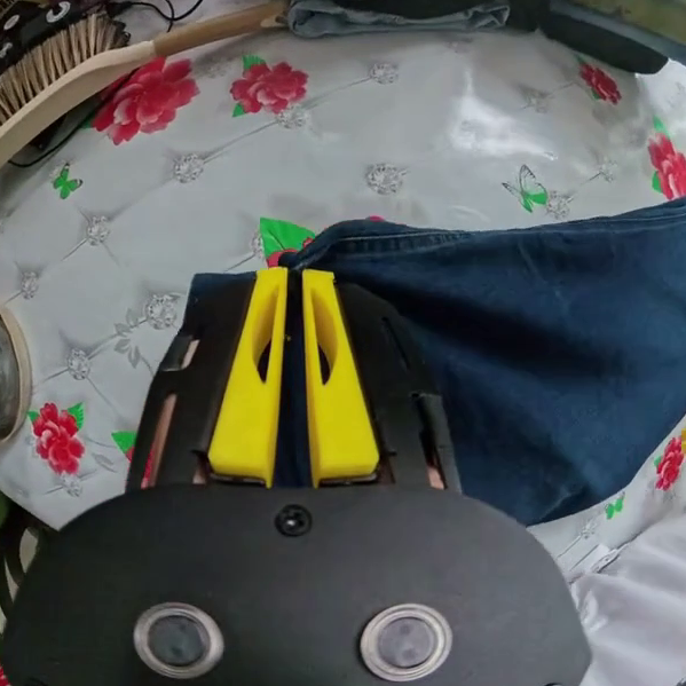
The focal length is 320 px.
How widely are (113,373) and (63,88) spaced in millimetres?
333

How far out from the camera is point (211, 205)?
0.270 m

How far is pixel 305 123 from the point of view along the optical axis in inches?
10.71

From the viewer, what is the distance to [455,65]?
28.0 cm

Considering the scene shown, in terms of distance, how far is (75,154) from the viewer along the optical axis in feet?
0.841

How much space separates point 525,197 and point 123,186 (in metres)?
0.438

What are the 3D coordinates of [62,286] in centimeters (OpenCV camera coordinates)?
(-30.8, -4.6, 26.6)

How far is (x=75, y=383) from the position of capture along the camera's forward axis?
27.3 centimetres

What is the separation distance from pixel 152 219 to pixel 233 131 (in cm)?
12.5

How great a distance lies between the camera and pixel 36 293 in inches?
10.43

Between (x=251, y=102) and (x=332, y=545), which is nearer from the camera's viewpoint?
(x=332, y=545)

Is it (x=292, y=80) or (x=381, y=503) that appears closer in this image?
(x=381, y=503)

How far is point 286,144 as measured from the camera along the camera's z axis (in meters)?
0.272

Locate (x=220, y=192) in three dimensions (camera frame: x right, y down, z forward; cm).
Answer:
(-11.7, -14.1, 27.0)

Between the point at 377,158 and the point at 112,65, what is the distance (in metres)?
0.326

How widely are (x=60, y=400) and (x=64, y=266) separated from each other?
153 mm

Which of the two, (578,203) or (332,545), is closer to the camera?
(332,545)

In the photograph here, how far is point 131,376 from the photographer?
275mm

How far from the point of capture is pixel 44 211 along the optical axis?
0.259 m

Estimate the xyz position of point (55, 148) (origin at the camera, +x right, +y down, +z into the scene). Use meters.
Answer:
(-0.366, -0.228, 0.249)

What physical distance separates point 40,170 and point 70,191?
0.276ft
